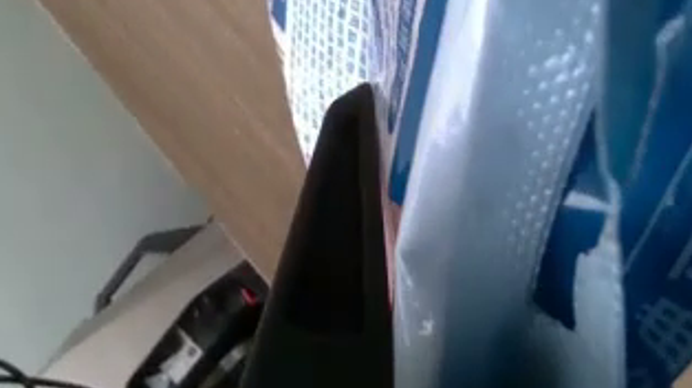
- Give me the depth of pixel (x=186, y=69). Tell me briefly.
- That's 17.7in.
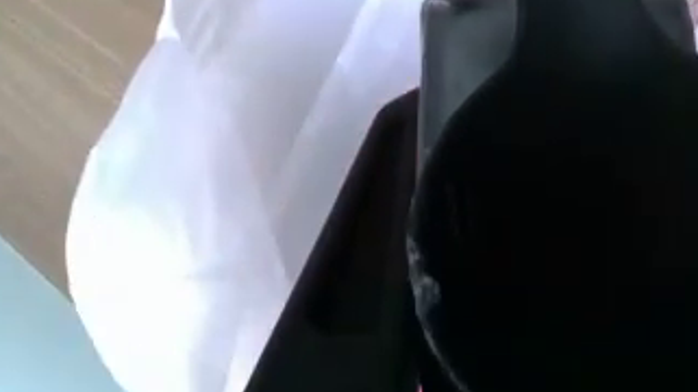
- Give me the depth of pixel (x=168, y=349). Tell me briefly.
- That's 11.7in.
